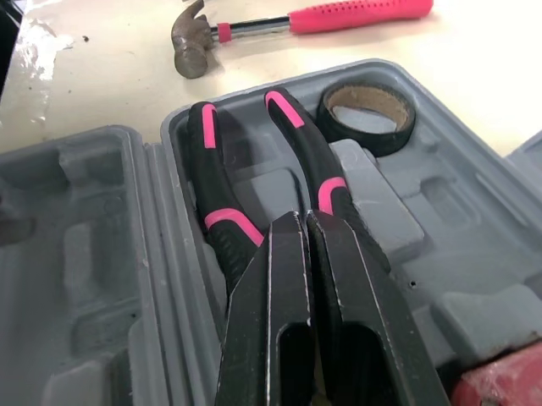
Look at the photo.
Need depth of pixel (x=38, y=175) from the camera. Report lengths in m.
Approximately 0.144 m.

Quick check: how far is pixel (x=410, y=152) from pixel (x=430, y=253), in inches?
Approximately 1.8 in.

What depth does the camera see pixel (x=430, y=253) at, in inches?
Approximately 4.4 in.

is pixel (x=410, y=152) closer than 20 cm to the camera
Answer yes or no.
Yes.

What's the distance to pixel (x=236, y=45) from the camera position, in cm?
Approximately 21.0 cm.

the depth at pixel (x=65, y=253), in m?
Approximately 0.122 m.

